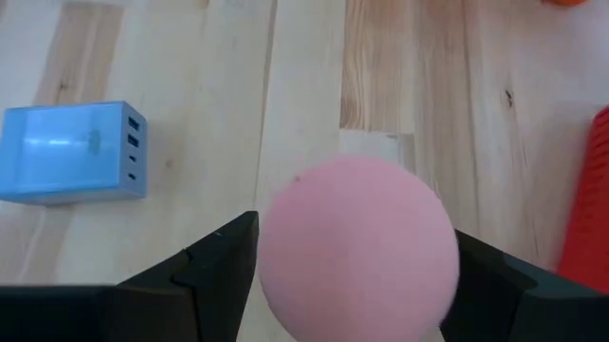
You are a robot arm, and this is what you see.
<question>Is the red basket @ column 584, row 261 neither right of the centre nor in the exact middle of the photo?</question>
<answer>No.</answer>
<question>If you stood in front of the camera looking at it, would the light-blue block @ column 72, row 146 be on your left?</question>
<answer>No.</answer>
